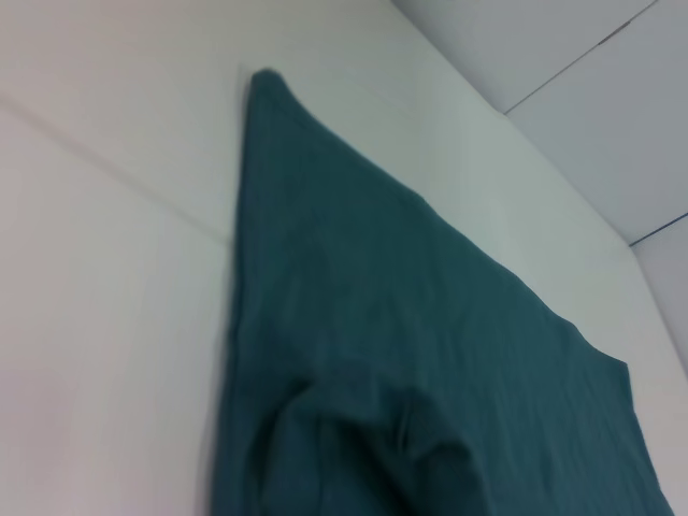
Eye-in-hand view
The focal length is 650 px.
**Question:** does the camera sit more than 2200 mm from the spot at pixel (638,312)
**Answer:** No

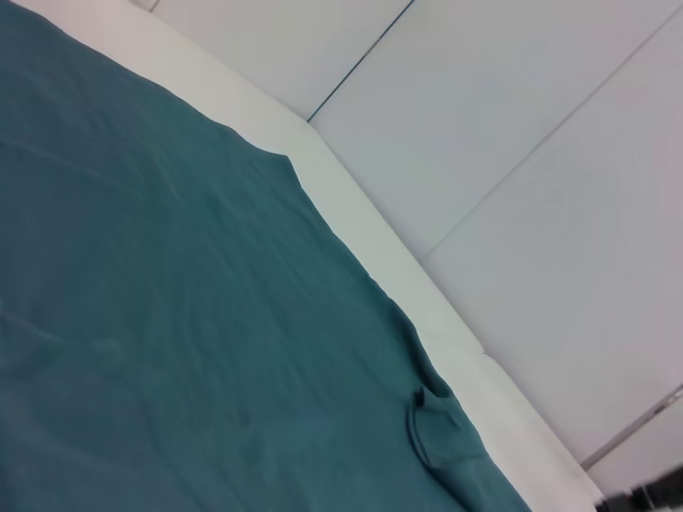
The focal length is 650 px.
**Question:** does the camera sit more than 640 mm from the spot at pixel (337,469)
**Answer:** No

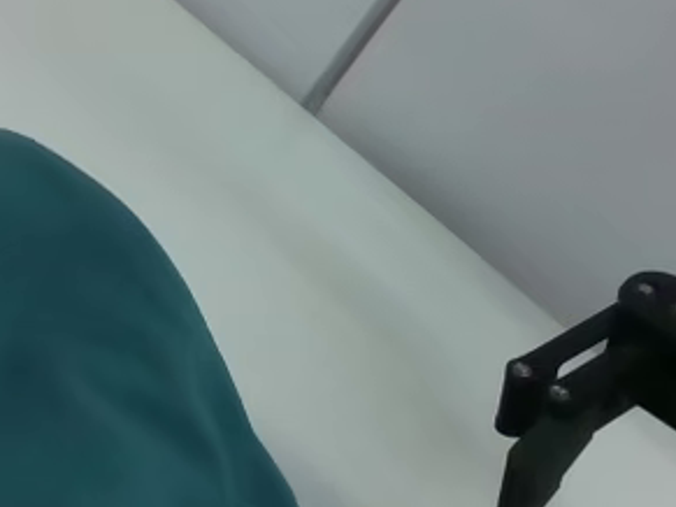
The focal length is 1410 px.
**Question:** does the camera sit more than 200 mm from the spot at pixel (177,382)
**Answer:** Yes

